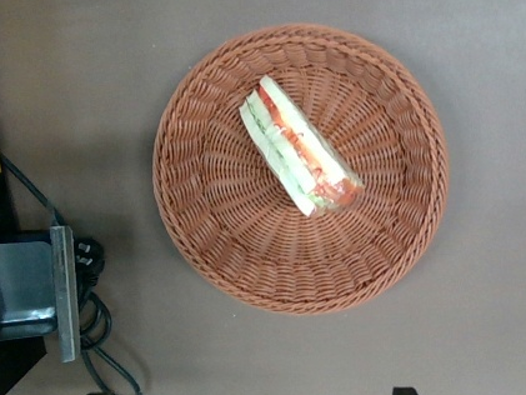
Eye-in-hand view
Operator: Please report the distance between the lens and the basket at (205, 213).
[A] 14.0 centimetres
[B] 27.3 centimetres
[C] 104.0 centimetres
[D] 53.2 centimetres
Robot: [D] 53.2 centimetres
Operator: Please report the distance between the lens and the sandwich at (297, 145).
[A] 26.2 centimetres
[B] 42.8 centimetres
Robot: [B] 42.8 centimetres
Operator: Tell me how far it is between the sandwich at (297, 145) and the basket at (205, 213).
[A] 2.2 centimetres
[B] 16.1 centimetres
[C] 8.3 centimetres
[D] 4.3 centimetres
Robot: [B] 16.1 centimetres
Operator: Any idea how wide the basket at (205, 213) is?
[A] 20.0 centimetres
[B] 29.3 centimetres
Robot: [B] 29.3 centimetres
